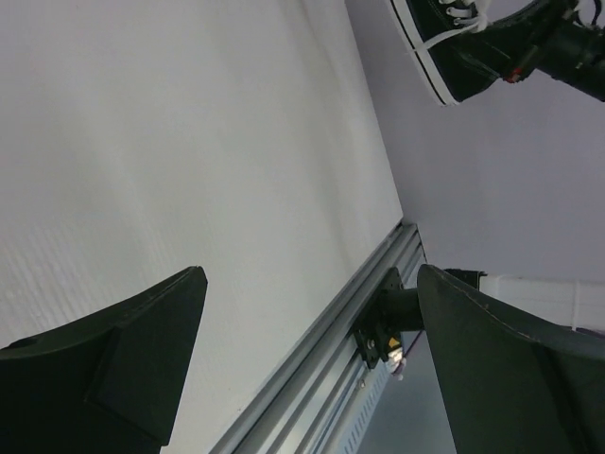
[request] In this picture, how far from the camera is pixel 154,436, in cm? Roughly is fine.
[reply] 10 centimeters
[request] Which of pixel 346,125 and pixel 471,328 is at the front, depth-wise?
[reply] pixel 471,328
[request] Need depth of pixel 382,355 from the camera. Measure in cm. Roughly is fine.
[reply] 52 centimeters
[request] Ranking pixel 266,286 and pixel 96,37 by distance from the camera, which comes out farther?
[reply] pixel 266,286
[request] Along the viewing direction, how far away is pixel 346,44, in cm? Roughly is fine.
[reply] 65 centimeters
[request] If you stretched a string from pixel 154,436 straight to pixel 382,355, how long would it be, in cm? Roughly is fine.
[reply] 46 centimeters
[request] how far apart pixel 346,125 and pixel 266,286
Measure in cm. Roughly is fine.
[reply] 34 centimeters
